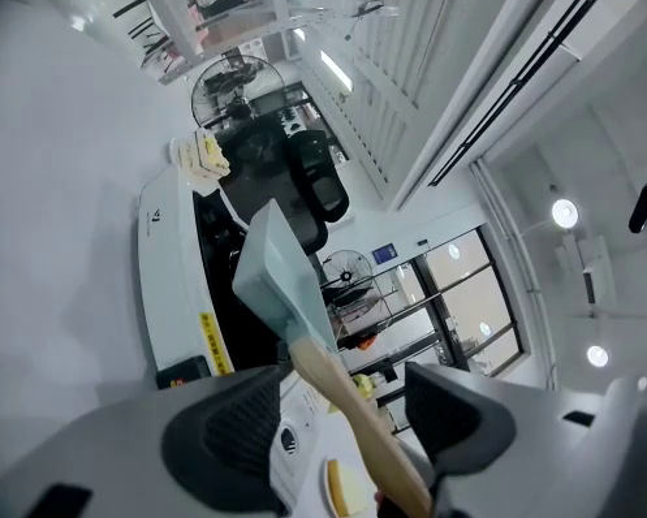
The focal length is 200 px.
[request] So how far away from us is point [465, 328] in this picture?
A: 11.5 feet B: 5.5 feet
[reply] A
[request] Give me the range from the camera to point [444, 345].
A: 6.4 feet B: 11.5 feet
[reply] B
[request] Please determine how far apart point [341, 228] and point [366, 165] are.
A: 4.8 feet B: 8.8 feet
[reply] A
[request] how far between point [444, 345] and point [461, 208]
A: 9.9 feet B: 6.8 feet
[reply] A
